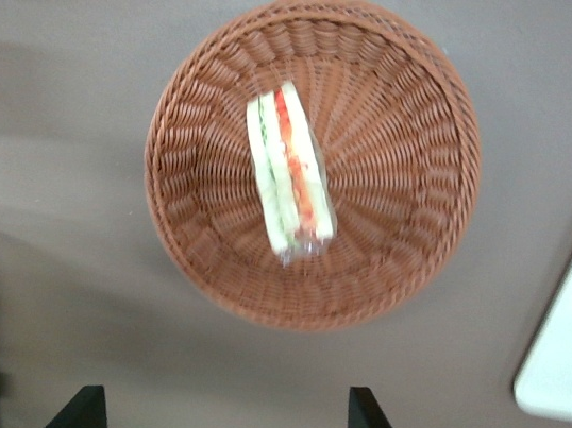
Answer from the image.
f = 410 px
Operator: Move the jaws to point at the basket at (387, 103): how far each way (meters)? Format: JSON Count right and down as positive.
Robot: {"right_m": 0.127, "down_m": -0.157}
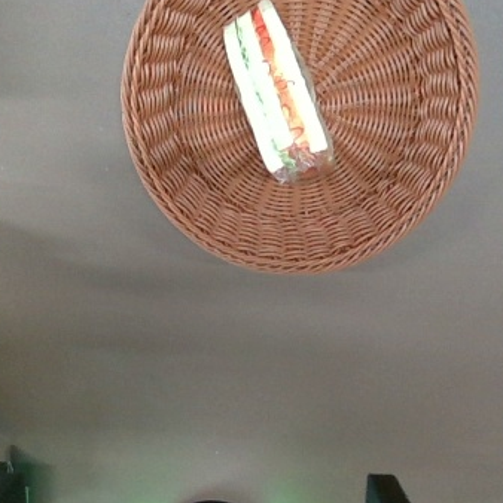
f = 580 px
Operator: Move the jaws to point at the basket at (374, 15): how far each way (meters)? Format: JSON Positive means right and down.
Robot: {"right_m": 0.124, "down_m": -0.233}
